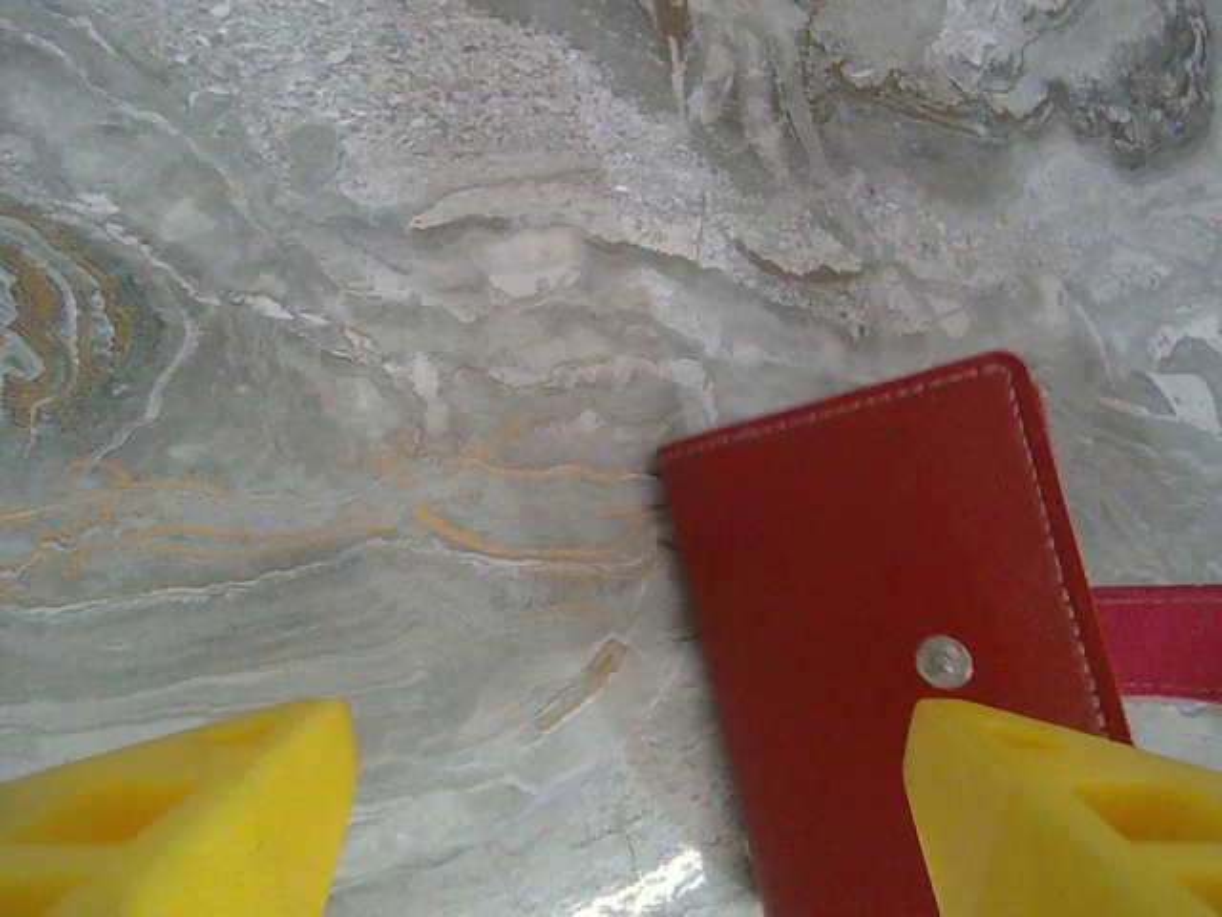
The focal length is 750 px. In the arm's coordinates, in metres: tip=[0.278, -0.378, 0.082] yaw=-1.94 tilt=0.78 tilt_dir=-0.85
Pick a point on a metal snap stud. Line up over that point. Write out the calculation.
Metal snap stud: at (942, 661)
Spot straight below the gripper: (499, 700)
Error right in the picture ≈ 0.066 m
Error up in the picture ≈ 0.007 m
Picture right, in the arm's axes = (cos(yaw), sin(yaw)) = (cos(-1.94), sin(-1.94)) = (-0.361, -0.933)
Picture up, in the arm's axes = (-sin(yaw), cos(yaw)) = (0.933, -0.361)
Move = error right * picture right + error up * picture up = 0.066 * (-0.361, -0.933) + 0.007 * (0.933, -0.361) = (-0.017, -0.064) m
New position = tip + move = (0.278, -0.378) + (-0.017, -0.064) = (0.261, -0.442) m
Length of the move = sqrt((-0.017)^2 + (-0.064)^2) = 0.066 m
Already lined up (within 0.02 m)? 0.066 >= 0.02, so no
